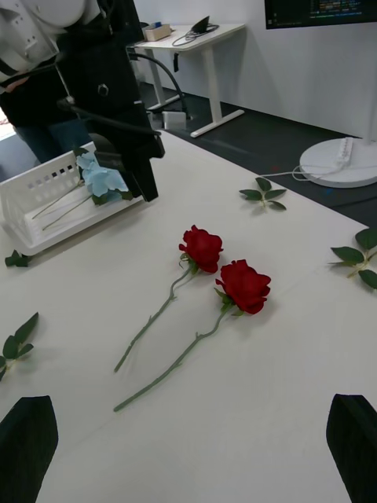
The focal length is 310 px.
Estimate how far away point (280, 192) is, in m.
0.722
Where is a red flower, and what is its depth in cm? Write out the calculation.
Location: (245, 287)
Endpoints: (221, 269), (265, 300)
Span in the image = sqrt((265 - 221)^2 + (300 - 269)^2) = 54 px
Real span ≈ 8.6 cm
Depth = focal length * real span / span in the image = 310 * 8.6 / 54 = 49.4 cm
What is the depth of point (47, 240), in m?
0.737
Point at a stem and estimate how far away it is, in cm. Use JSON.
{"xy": [198, 338], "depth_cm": 50.0}
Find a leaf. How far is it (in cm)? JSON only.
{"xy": [21, 335], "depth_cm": 58.5}
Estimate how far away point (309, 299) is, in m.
0.505
